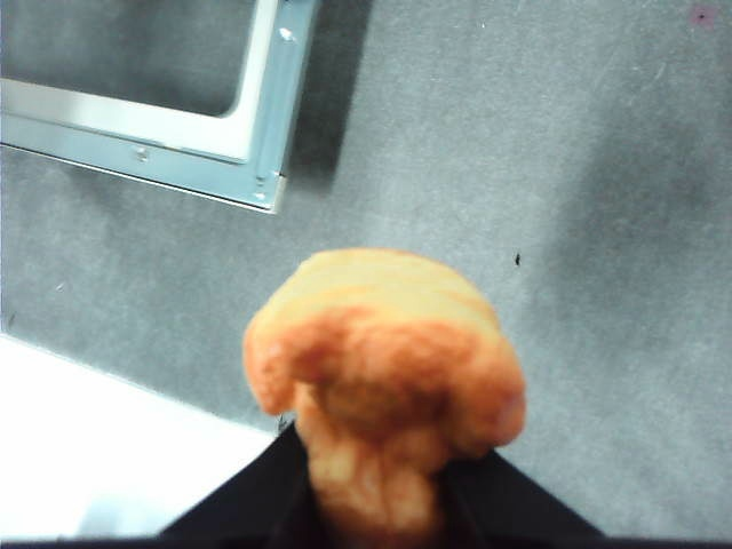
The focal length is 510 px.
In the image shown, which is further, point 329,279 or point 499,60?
point 499,60

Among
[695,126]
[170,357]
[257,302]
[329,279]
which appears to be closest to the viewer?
[329,279]

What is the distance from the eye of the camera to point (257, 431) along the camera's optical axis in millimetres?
306

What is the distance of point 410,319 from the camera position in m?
0.08

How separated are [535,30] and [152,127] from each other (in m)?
0.20

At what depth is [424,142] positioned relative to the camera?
27.0 centimetres

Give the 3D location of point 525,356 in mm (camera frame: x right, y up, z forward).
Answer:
(74, -41, 256)

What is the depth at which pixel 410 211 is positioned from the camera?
0.27 metres

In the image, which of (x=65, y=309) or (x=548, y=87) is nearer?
(x=548, y=87)

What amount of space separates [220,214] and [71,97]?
103 millimetres

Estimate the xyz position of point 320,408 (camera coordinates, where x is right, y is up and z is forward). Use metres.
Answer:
(-0.009, -0.022, 0.083)

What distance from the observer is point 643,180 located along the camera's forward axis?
0.779 feet

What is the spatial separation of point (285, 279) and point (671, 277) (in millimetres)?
197

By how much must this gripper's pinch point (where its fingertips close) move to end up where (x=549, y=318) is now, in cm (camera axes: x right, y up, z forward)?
(8.4, 0.7, 12.9)

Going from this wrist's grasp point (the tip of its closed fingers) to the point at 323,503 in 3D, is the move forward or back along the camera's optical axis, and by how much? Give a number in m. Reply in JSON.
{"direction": "back", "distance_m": 0.041}

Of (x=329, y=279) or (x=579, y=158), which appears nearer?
(x=329, y=279)

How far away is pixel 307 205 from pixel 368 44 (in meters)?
0.09

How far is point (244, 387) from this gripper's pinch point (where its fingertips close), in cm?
20.5

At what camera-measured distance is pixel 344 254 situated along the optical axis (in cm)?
9.9

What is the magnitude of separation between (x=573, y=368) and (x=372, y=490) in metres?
0.19

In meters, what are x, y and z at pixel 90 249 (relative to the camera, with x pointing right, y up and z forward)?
(-0.188, 0.015, 0.343)

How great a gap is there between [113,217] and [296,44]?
0.18 metres

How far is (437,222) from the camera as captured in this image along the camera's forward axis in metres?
0.27

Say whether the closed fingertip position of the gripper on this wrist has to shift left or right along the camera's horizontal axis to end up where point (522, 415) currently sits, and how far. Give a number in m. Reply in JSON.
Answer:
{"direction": "right", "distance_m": 0.024}

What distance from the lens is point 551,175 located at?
0.25 meters

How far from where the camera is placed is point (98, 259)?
341 mm

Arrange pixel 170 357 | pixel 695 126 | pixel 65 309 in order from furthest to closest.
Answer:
pixel 65 309 > pixel 170 357 > pixel 695 126
